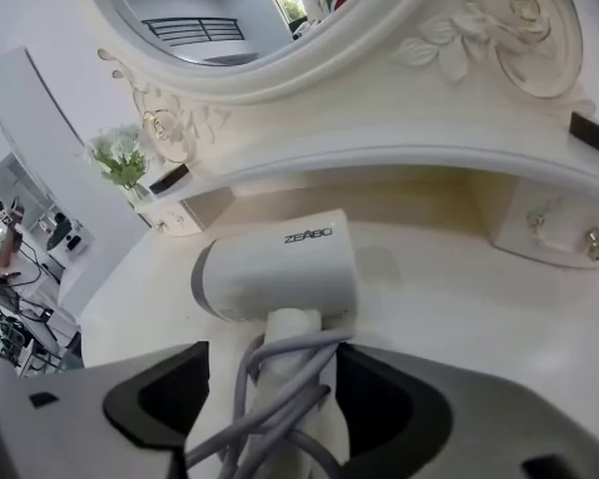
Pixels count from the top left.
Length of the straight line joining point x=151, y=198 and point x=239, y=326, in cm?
Around 32.0 centimetres.
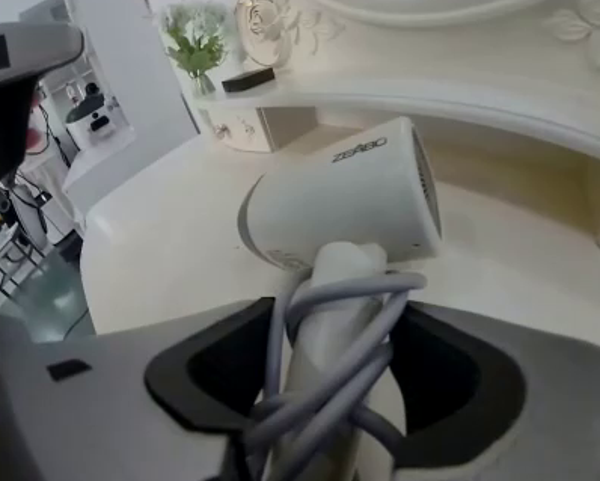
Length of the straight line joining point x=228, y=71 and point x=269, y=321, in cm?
Around 50.8 centimetres.
